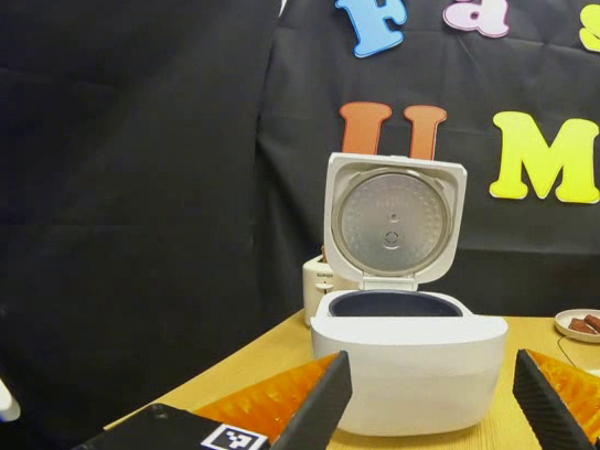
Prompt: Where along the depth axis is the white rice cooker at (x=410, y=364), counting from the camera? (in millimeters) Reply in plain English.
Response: The scene depth at the white rice cooker at (x=410, y=364) is 312 mm.

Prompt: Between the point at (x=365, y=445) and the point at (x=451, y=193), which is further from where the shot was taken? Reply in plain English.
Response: Of the point at (x=451, y=193) and the point at (x=365, y=445), the one with the larger depth is the point at (x=451, y=193).

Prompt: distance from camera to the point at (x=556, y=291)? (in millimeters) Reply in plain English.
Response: Along the camera's viewing axis, the point at (x=556, y=291) is 785 mm out.

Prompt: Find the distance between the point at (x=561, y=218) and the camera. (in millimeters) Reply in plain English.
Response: From where the picture was taken, the point at (x=561, y=218) is about 778 mm away.

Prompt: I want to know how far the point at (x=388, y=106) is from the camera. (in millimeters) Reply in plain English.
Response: In this image, the depth of the point at (x=388, y=106) is roughly 961 mm.

